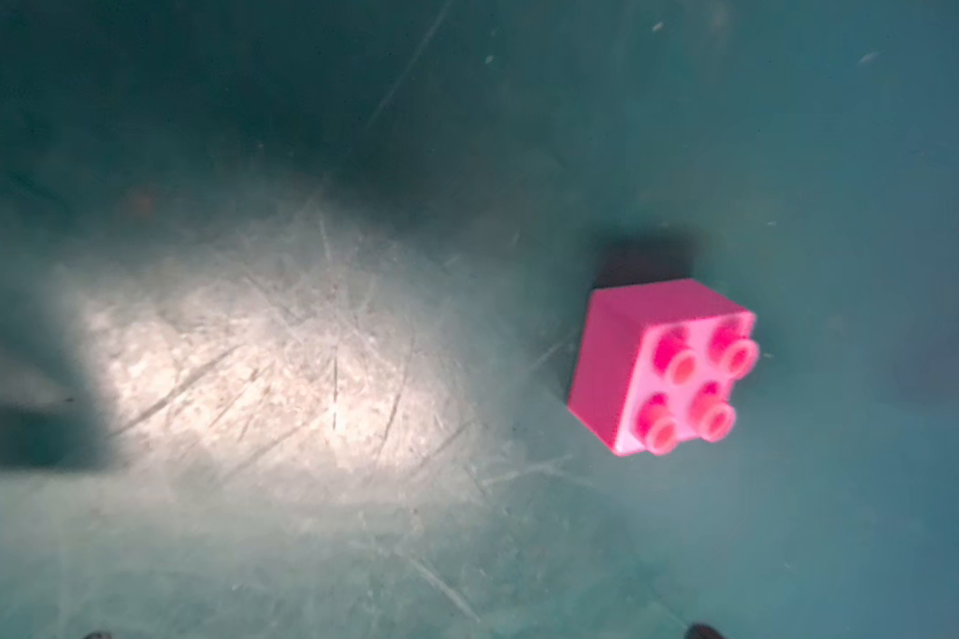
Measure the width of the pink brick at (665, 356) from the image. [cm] 3.5 centimetres
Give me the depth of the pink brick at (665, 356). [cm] 13.1 centimetres
